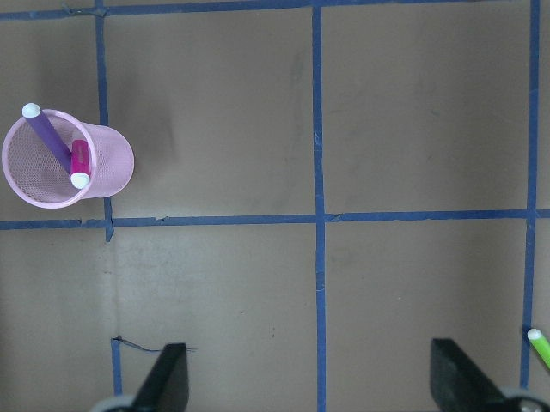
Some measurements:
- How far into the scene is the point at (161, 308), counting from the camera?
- Close to 0.475 meters.
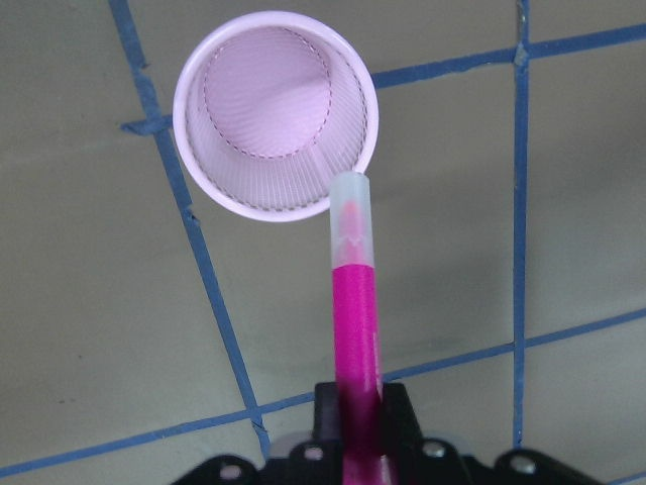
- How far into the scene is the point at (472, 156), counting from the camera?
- Close to 0.332 meters.
